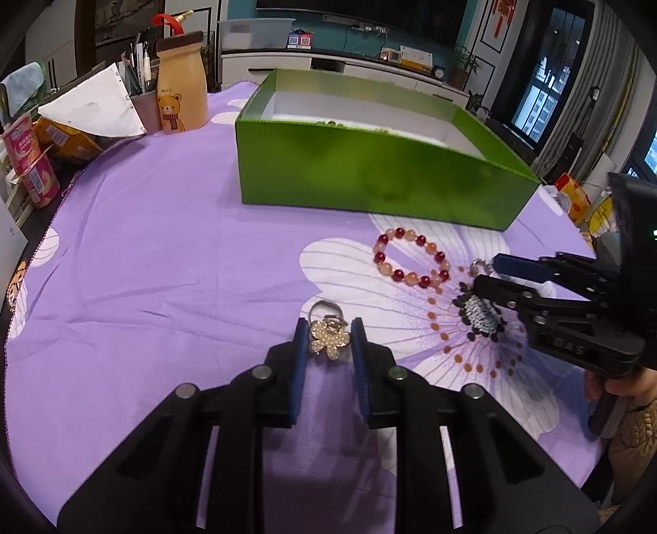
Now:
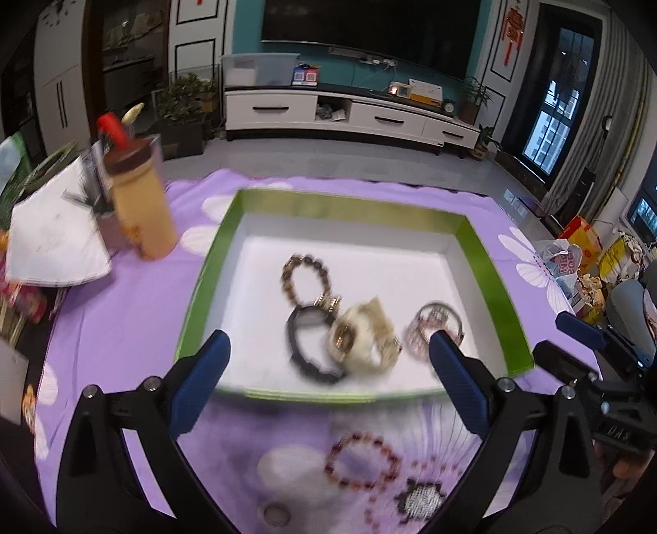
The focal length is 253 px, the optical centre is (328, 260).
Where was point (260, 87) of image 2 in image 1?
[255, 50]
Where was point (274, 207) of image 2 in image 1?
[303, 85]
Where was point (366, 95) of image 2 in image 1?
[359, 58]
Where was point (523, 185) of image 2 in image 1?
[513, 151]
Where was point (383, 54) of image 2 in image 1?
[376, 21]
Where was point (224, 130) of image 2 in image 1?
hidden
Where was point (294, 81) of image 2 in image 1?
[288, 45]
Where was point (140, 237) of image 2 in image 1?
[178, 106]
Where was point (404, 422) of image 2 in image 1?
[439, 231]
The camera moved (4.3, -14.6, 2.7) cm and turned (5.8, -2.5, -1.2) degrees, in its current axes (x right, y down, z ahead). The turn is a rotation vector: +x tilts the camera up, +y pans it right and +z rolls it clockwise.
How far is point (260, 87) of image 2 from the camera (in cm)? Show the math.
Same point in image 1: (255, 50)
Lens distortion: too large to triangulate
Estimated depth ≈ 128.8 cm
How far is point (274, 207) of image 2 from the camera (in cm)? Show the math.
Same point in image 1: (303, 85)
Lens distortion: too large to triangulate
Estimated depth ≈ 27.4 cm
